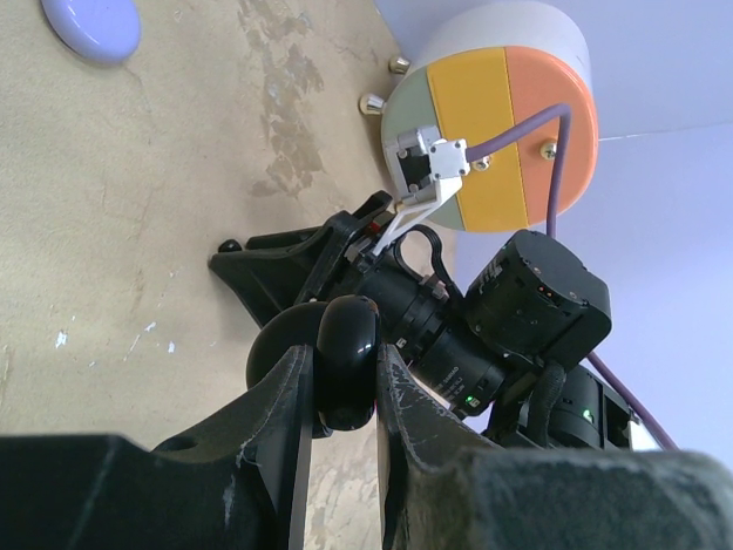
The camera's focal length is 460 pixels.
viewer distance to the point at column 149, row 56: 11.4 inches
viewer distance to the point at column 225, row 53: 13.7 inches
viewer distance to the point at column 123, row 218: 10.7 inches
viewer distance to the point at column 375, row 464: 22.5 inches
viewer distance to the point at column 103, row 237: 10.3 inches
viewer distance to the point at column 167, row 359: 11.8 inches
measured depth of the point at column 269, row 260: 11.8 inches
